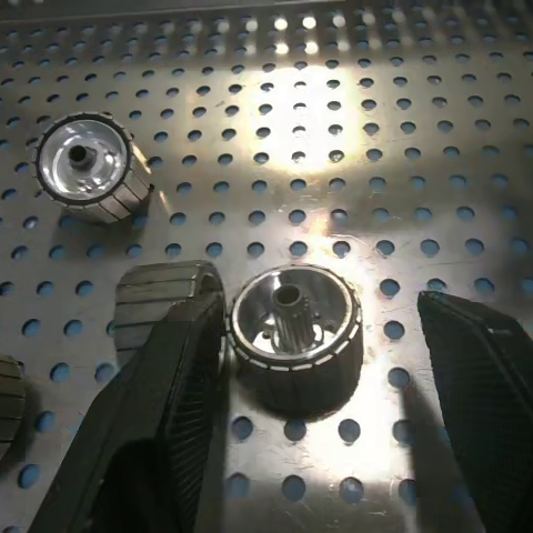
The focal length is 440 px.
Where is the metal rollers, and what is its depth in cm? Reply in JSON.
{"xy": [292, 332], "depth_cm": 10.3}
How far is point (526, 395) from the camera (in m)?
0.064
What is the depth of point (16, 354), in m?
0.136
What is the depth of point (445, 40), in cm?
19.9
